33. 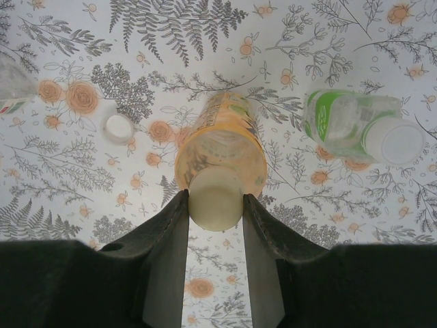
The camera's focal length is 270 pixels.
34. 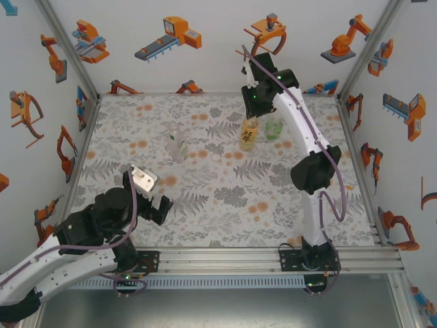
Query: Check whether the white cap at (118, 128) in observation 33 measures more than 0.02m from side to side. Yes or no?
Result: yes
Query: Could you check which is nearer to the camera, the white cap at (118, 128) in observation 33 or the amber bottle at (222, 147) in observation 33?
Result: amber bottle
